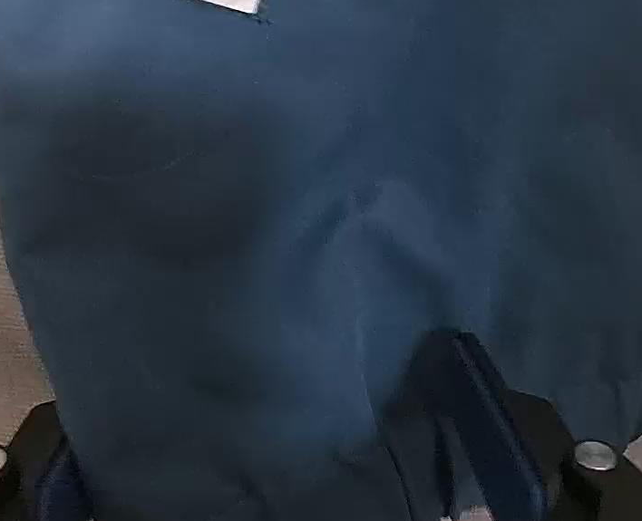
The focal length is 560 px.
### Point column 508, row 65 is how far from the camera?
128 mm

### Which is at a greater distance from the camera, point column 170, row 91 or point column 434, row 221?
point column 434, row 221

### Which has the larger distance to the camera, point column 536, row 254 or point column 241, row 145?
point column 536, row 254

### Work out how far point column 290, row 483 is from the camera's viewpoint.
107 mm

### For the log: distance between point column 170, row 91 and point column 508, row 65?
83 mm

